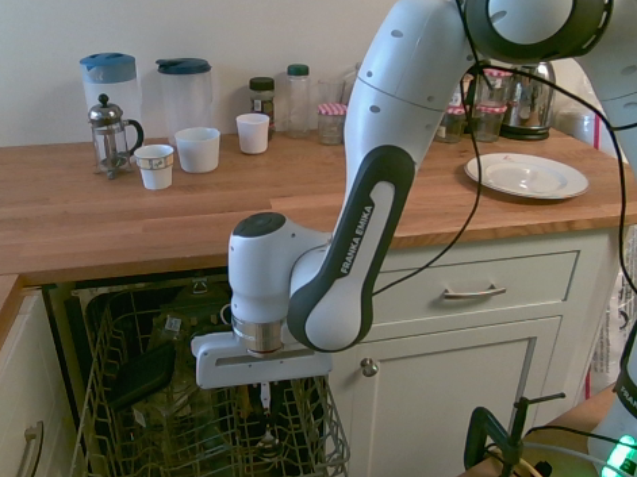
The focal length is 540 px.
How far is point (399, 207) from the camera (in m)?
0.591
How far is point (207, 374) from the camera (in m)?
0.768
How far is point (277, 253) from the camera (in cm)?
68.7
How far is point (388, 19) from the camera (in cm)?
59.4
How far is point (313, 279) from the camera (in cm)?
62.7
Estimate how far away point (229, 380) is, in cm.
77.6
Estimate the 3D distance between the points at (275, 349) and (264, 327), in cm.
5.5
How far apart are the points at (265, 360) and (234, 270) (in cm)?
15.8
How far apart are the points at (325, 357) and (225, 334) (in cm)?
14.8
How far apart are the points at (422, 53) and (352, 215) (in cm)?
18.5
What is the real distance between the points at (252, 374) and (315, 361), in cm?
9.3
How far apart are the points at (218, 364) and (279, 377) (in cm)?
9.2
